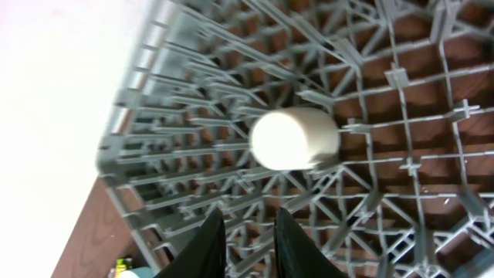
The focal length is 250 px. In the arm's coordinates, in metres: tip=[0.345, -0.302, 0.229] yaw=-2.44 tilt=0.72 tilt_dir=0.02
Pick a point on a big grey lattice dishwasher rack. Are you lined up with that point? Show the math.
Big grey lattice dishwasher rack: pixel (191, 103)
Going straight down, the gripper lands at: (359, 168)
Offset right in the image: about -0.267 m
Offset up in the image: about 0.093 m
Image right, in the arm's axes = (cos(yaw), sin(yaw)) = (cos(-2.44), sin(-2.44)) = (-0.764, -0.645)
Image up, in the arm's axes = (-sin(yaw), cos(yaw)) = (0.645, -0.764)
Move = offset right * image right + offset up * image up = -0.267 * (-0.764, -0.645) + 0.093 * (0.645, -0.764) = (0.264, 0.101) m
Target = tip + move = (0.345, -0.302) + (0.264, 0.101) = (0.609, -0.201) m
Distance to move = sqrt(0.264^2 + 0.101^2) = 0.283 m
Lined up (within 0.02 m)? 0.283 >= 0.02, so no
